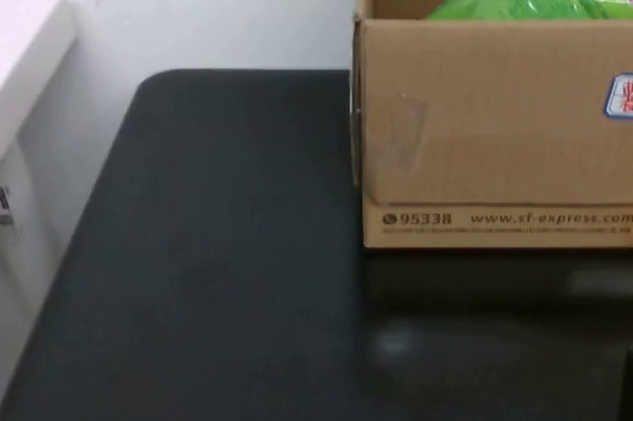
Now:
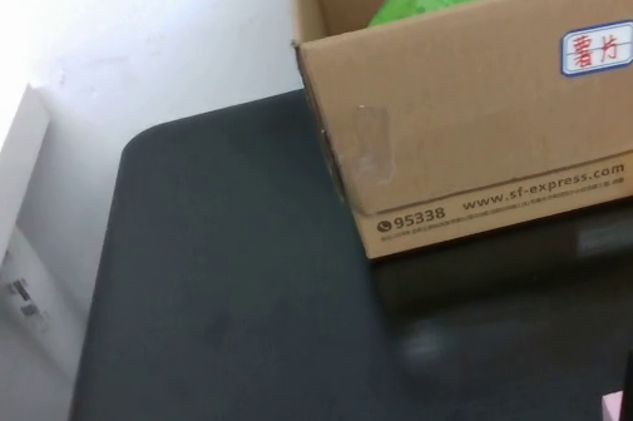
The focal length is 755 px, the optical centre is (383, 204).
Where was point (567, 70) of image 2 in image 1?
[609, 110]
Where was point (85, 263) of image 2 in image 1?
[70, 188]
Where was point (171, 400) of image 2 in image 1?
[141, 337]
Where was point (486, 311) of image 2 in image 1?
[472, 324]
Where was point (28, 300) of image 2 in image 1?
[6, 209]
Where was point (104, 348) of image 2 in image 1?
[84, 271]
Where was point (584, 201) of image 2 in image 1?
[588, 242]
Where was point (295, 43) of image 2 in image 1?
[357, 17]
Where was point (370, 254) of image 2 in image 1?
[367, 243]
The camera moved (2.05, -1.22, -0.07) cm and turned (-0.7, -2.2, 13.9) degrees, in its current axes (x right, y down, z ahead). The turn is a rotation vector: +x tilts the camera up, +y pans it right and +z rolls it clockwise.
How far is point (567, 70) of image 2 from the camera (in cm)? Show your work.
Match in image 1: (609, 110)
Lens distortion: small
With the camera's turn undone = (609, 110) rotated by (0.7, 2.2, -13.9) degrees = (610, 44)
Shift in x = 610 − 567 = 43 px
Pixels from centre = 610 − 383 = 227 px
Depth = (focal length × move right − pixels from centre × move ahead) / shift = (755 × 2.05 − 227 × (-0.07)) / 43 = (1547.75 − (-15.89)) / 43 = 1563.64 / 43 = 36.4 cm
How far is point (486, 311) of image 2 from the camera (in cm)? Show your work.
Match in image 1: (472, 324)
Lens distortion: small
With the camera's turn undone = (472, 324) rotated by (0.7, 2.2, -13.9) degrees = (526, 287)
Shift in x = 526 − 486 = 40 px
Pixels from centre = 526 − 383 = 143 px
Depth = (focal length × move right − pixels from centre × move ahead) / shift = (755 × 2.05 − 143 × (-0.07)) / 40 = (1547.75 − (-10.01)) / 40 = 1557.76 / 40 = 38.9 cm
